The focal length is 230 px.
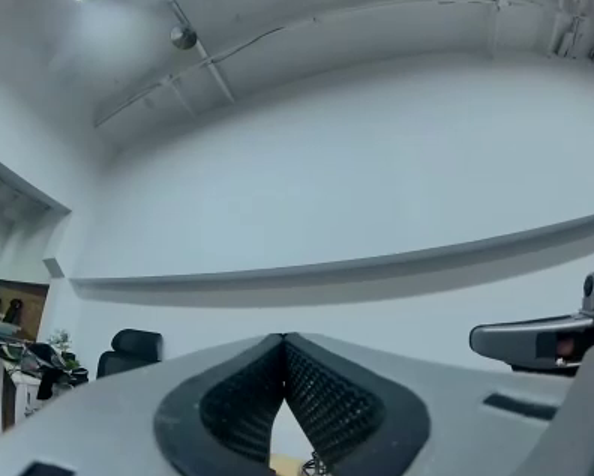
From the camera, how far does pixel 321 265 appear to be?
1037 mm

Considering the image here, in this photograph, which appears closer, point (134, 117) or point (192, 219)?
point (192, 219)

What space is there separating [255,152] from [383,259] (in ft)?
3.48

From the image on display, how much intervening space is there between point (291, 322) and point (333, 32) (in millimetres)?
2075

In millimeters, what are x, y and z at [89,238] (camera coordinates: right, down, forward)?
(-1986, 29, 1681)

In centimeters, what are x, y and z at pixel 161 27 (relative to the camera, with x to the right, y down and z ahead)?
(-115.7, -183.2, 130.2)

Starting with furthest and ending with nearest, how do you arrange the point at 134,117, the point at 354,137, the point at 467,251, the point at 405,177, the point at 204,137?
1. the point at 134,117
2. the point at 204,137
3. the point at 354,137
4. the point at 405,177
5. the point at 467,251

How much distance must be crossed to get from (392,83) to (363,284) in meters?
1.46

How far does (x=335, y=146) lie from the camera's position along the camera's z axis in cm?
128.8

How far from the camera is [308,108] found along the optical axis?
1.52 meters

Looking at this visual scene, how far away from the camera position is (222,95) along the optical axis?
1823 mm

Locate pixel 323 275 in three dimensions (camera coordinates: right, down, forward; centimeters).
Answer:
(13.4, 19.1, 114.8)

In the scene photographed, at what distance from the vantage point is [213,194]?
4.575 ft

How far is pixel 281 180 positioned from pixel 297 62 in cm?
120.6

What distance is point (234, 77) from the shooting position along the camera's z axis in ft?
5.53

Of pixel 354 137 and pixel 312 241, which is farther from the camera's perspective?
pixel 354 137

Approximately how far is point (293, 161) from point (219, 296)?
91.7cm

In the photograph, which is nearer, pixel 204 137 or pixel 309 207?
pixel 309 207

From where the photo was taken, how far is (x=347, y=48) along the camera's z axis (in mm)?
1508

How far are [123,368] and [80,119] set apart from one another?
2.66m

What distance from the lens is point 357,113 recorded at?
1.37 m

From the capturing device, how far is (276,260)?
3.519 feet

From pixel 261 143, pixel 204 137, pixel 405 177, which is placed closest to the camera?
pixel 405 177
